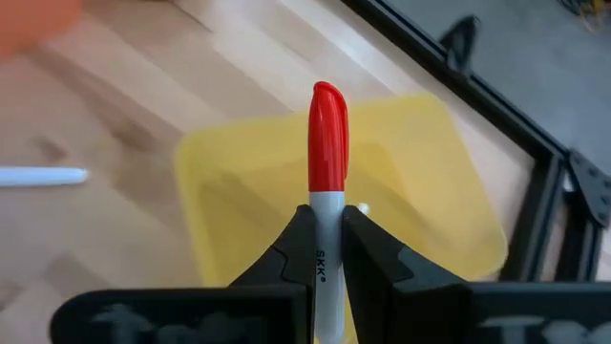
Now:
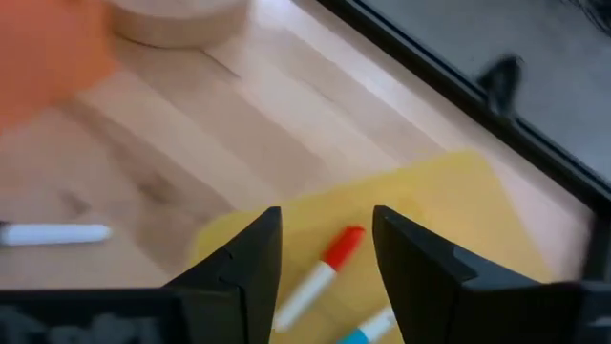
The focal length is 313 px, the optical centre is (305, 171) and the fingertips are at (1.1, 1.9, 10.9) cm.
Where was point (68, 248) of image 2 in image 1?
[47, 191]
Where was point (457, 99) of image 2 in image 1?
[419, 57]
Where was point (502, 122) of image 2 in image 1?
[459, 79]
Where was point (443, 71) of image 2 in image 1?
[408, 30]
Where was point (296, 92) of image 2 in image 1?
[269, 47]
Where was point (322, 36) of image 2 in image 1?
out of view
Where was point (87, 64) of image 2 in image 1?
[50, 10]
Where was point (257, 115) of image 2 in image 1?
[231, 68]
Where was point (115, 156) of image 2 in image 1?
[87, 105]
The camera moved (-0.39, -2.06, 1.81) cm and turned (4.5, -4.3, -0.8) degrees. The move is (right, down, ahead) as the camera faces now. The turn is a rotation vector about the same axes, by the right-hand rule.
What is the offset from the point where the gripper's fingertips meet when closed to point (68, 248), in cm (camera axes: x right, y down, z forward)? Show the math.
Match in image 1: (47, 191)
Lens distortion: small
With the camera's turn undone = (47, 191) rotated by (-4.5, 4.3, 0.8) degrees = (82, 211)
Shift in y = 211 − 248 = -37 px
Pixels from centre = 211 − 171 = 40 px
Depth = (focal length × move down − pixels from centre × move ahead) / shift = (313 × (-2.06) − 40 × 1.81) / (-37) = (-644.78 − 72.4) / (-37) = -717.18 / (-37) = 19.4 cm
Right of the camera ≈ -14.9 cm
Down from the camera ≈ 4.8 cm
From the fingertips = (right, down, depth) − fingertips = (-14.9, 4.8, 19.4) − (1.1, 1.9, 10.9) = (-16.0, 2.9, 8.5) cm
Would the fingertips close on that exact spot? no
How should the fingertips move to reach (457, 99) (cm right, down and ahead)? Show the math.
Match in image 1: (419, 57)
Lens distortion: small
With the camera's turn undone = (419, 57) rotated by (-4.5, 4.3, 0.8) degrees = (445, 83)
Shift in y = 83 − 99 = -16 px
Pixels from centre = 83 − 171 = -88 px
Depth = (focal length × move down − pixels from centre × move ahead) / shift = (313 × (-2.06) − (-88) × 1.81) / (-16) = (-644.78 − (-159.28)) / (-16) = -485.5 / (-16) = 30.3 cm
Right of the camera ≈ 15.0 cm
Down from the camera ≈ -7.0 cm
From the fingertips = (right, down, depth) − fingertips = (15.0, -7.0, 30.3) − (1.1, 1.9, 10.9) = (13.9, -8.9, 19.4) cm
Would the fingertips close on that exact spot? no
